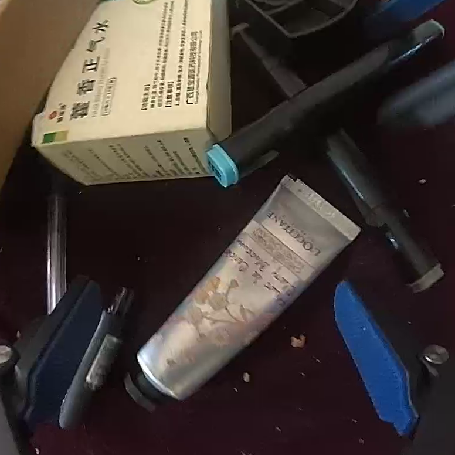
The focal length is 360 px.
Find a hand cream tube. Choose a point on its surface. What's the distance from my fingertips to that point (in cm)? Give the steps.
Where the fingertips would meet: pixel (218, 276), depth ≈ 13.1 cm
Hand cream tube: pixel (298, 231), depth ≈ 13.3 cm
Ahead = object depth - fingertip depth = 13.3 - 13.1 = 0.2 cm
Right of the fingertips ≈ 3.0 cm
Down from the fingertips ≈ -1.6 cm
Distance = √(ahead² + right² + down²) = √(0.2² + 3.0² + (-1.6)²) = 3.4 cm
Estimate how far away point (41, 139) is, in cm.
12.5
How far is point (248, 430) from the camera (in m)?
0.113
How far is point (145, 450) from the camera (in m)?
0.115
